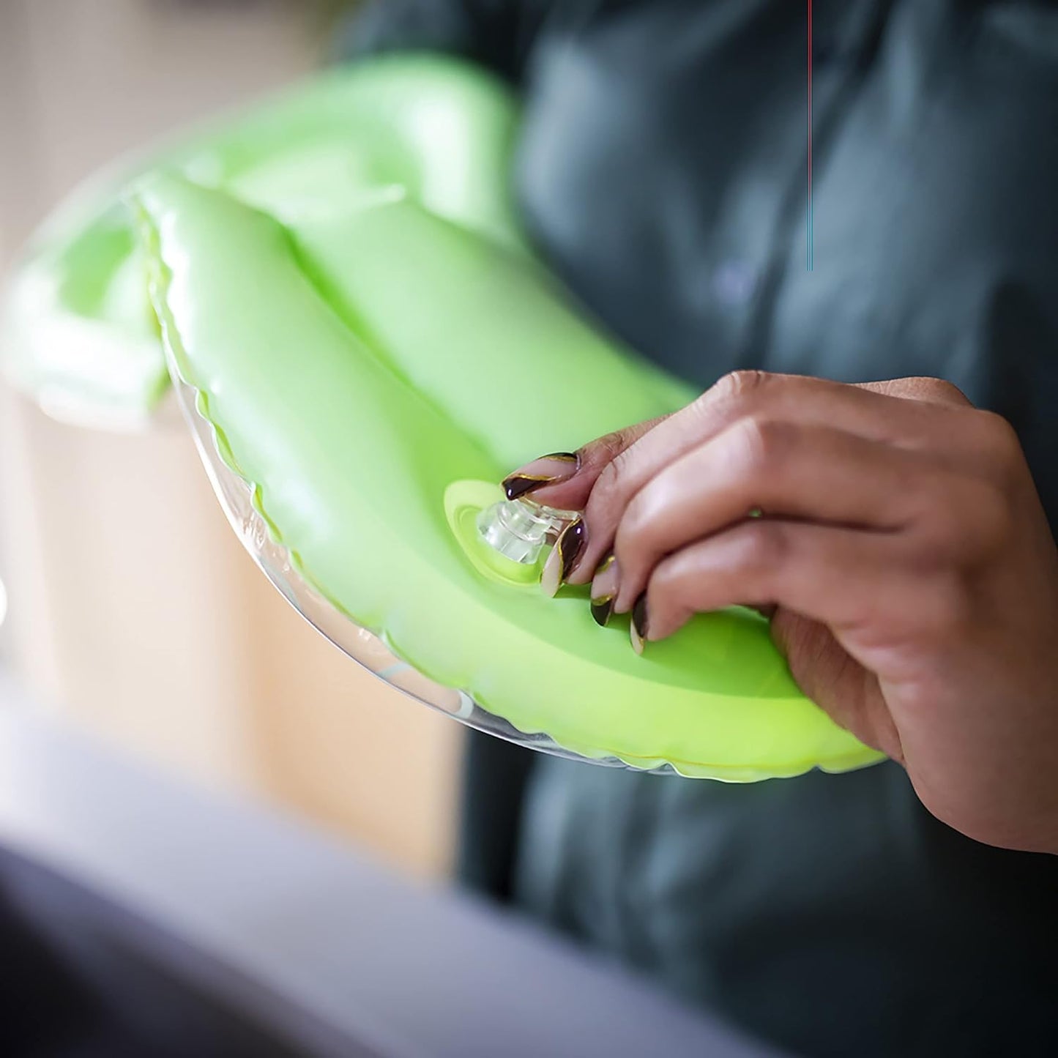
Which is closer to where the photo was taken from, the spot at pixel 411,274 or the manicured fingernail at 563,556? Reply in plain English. Between the spot at pixel 411,274 and the manicured fingernail at 563,556, the one that comes first in depth is the manicured fingernail at 563,556.
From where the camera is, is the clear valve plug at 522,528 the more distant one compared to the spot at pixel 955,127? No
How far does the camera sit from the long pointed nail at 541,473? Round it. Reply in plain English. From where the picture was taken, the long pointed nail at 541,473 is about 30 centimetres away.
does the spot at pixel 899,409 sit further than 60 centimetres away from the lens No
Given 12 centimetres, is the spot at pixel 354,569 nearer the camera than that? No
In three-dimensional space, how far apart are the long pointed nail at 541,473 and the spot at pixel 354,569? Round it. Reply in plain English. Going straight from the long pointed nail at 541,473 to the spot at pixel 354,569 covers 4 centimetres.
